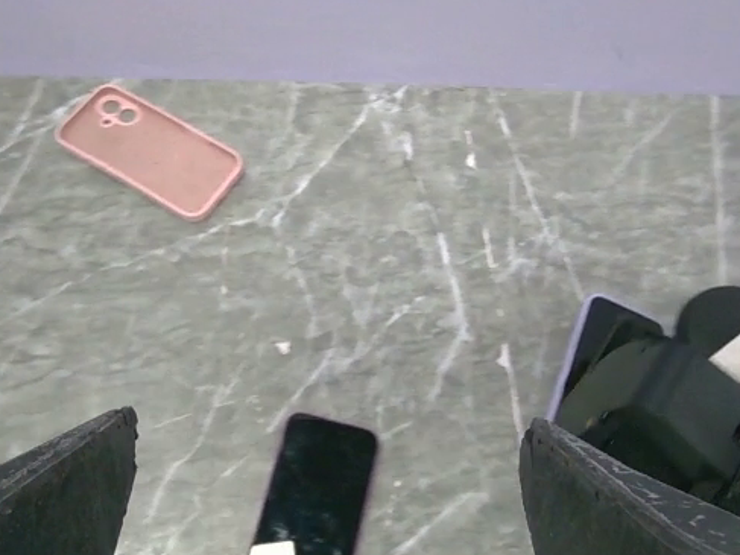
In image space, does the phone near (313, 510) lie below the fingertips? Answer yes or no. yes
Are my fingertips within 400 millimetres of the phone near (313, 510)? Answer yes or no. yes
